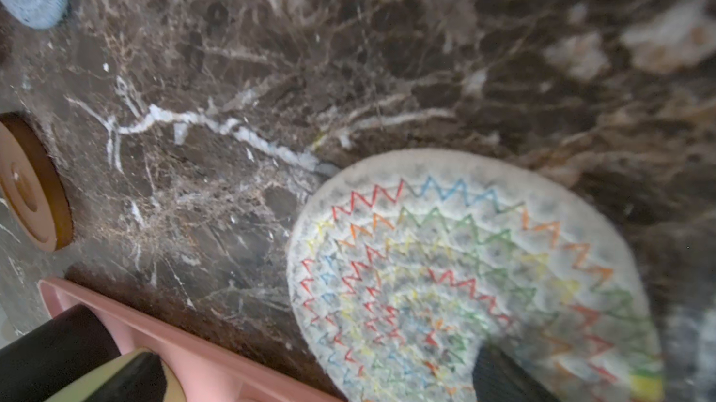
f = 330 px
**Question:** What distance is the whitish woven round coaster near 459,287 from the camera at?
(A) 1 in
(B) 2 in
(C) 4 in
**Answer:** (C) 4 in

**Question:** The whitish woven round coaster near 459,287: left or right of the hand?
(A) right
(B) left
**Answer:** (A) right

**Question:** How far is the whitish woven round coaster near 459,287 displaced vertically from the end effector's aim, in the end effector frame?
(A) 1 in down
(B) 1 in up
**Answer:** (B) 1 in up

